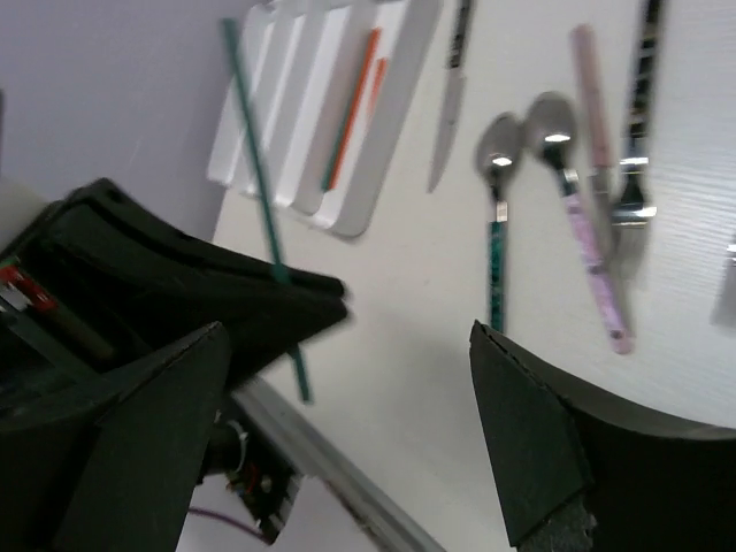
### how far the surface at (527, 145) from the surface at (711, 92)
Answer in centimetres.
11.9

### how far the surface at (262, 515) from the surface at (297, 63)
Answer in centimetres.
58.2

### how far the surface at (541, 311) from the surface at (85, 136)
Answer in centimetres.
64.3

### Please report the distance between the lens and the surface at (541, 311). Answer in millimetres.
341

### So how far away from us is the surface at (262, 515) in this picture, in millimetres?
542

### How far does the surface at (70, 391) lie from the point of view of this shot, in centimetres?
8.9

